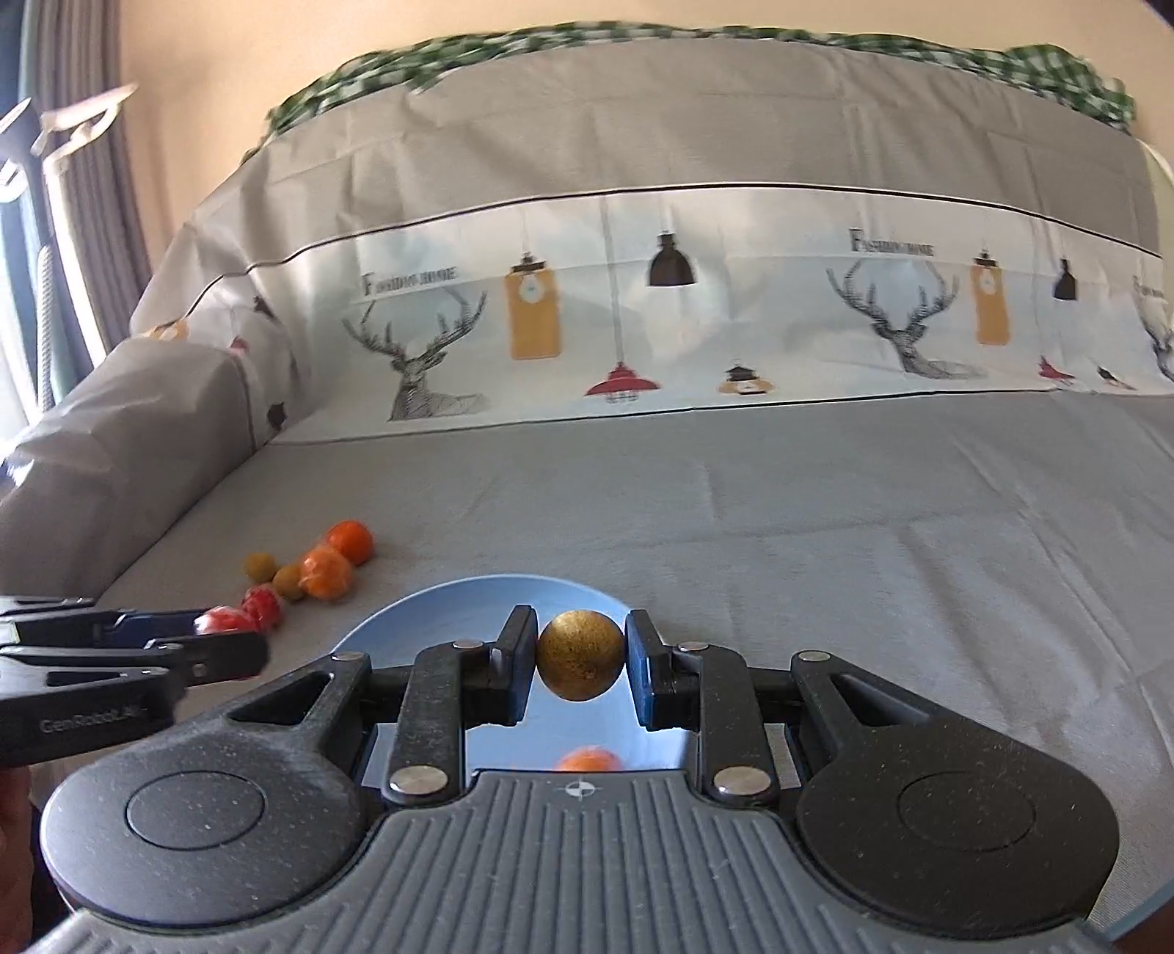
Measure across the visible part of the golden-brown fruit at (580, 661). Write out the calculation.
True span ≈ 2.2 cm
Endpoints: (580, 610), (580, 701)
Span in pixels = 701 − 610 = 91 px
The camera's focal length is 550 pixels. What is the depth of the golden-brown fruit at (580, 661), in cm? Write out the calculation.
Distance = focal length × true span ÷ span in pixels = 550 × 2.2 ÷ 91 = 13.3 cm
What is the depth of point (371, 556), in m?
0.41
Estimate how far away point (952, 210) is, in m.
0.52
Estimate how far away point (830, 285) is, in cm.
58.1
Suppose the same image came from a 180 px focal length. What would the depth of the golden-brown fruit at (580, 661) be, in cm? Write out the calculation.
Distance = focal length × true span ÷ span in pixels = 180 × 2.2 ÷ 91 = 4.4 cm
